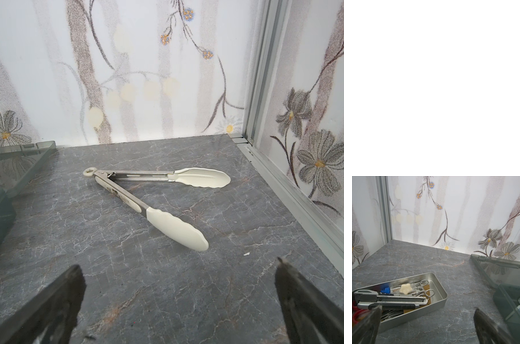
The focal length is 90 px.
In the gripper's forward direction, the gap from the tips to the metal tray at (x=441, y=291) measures 11.9cm.
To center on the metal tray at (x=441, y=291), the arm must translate right.
